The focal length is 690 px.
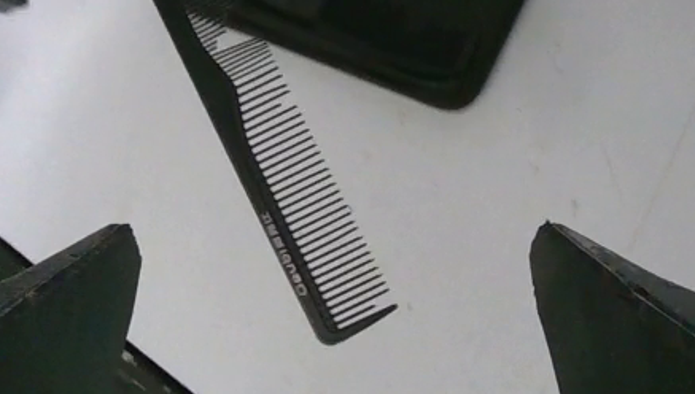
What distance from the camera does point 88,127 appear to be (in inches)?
16.88

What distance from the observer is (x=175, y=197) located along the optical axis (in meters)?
0.399

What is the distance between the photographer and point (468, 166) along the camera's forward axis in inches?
13.62

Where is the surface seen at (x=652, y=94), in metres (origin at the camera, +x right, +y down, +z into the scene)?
(0.144, -0.049, 0.322)

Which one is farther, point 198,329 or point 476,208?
point 198,329

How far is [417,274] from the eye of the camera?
0.345m

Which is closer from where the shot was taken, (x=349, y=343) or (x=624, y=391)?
(x=624, y=391)

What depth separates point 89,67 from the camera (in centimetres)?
43.6

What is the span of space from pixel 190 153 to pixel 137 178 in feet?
0.125

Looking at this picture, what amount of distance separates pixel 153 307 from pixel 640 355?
0.332m

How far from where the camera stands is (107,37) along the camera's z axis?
436 mm

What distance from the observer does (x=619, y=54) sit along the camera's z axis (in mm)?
330

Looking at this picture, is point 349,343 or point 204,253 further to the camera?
point 204,253

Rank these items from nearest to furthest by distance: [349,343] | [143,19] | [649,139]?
[649,139] → [349,343] → [143,19]

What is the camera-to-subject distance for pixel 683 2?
32.4cm

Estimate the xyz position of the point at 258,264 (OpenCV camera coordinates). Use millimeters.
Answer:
(-49, 36, 375)

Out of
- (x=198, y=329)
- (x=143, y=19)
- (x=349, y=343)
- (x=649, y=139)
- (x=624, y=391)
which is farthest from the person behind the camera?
(x=143, y=19)

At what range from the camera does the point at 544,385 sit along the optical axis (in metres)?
0.318

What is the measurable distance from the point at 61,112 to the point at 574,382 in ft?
1.298

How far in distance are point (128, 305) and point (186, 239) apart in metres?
0.253

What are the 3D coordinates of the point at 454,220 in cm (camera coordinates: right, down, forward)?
(5.3, 1.1, 34.4)

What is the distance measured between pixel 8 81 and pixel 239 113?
0.307 meters

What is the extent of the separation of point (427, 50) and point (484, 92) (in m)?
0.037
